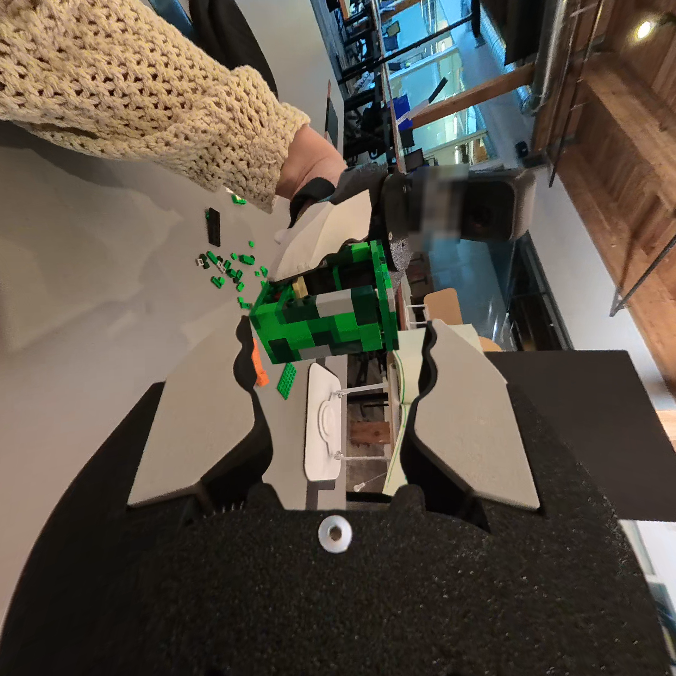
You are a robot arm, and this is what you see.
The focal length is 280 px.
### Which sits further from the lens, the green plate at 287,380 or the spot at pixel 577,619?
The green plate at 287,380 is the more distant one.

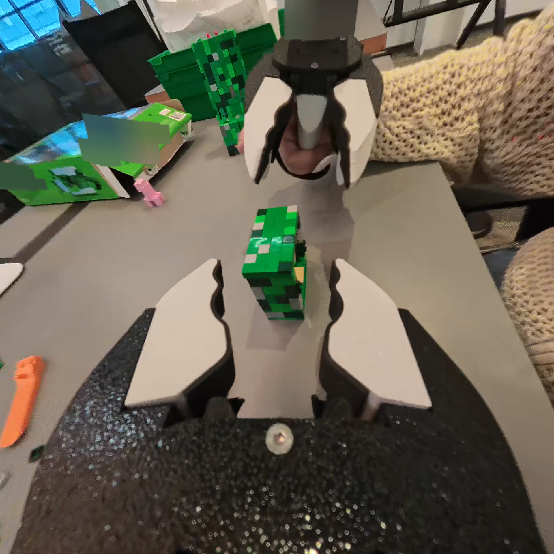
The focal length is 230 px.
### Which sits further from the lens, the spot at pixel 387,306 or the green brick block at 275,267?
The green brick block at 275,267 is the more distant one.

